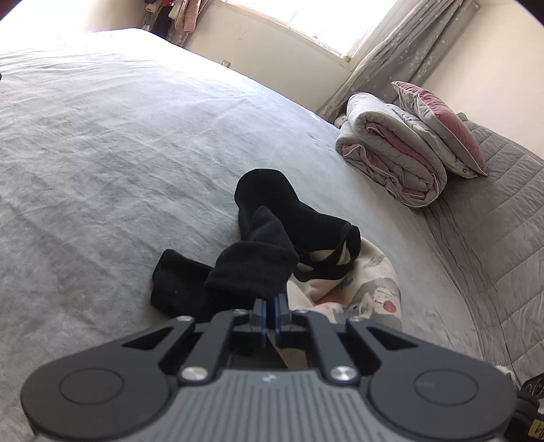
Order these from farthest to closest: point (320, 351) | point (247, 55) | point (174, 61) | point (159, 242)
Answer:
point (247, 55) > point (174, 61) > point (159, 242) > point (320, 351)

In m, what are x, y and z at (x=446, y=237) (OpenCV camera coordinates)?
(0.720, -0.008, 0.847)

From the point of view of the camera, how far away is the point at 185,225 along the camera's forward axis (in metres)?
0.31

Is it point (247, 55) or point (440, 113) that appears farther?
point (247, 55)

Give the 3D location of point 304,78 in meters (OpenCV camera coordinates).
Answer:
(0.341, -1.508, 2.020)

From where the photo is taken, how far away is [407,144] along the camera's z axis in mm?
857

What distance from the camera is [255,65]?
2.00m

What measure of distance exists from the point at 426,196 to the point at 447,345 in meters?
0.69

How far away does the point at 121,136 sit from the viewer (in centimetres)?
36.0

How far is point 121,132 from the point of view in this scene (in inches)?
14.40

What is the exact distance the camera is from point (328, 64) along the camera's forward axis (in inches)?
75.16

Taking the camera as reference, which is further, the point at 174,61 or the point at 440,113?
the point at 174,61

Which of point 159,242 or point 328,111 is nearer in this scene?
point 159,242

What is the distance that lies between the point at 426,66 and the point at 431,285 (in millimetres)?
2293

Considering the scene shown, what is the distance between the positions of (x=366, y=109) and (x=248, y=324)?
1.00m

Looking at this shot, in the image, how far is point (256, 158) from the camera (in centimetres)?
54.5

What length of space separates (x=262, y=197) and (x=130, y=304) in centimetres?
20.6

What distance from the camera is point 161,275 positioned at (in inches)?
9.34

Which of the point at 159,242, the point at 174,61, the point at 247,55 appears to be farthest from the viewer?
the point at 247,55

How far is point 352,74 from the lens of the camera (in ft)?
5.91

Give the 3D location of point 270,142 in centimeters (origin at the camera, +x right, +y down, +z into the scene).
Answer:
(0.5, -25.9, 65.1)

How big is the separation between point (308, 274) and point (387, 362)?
0.820ft

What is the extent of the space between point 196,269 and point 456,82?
90.50 inches
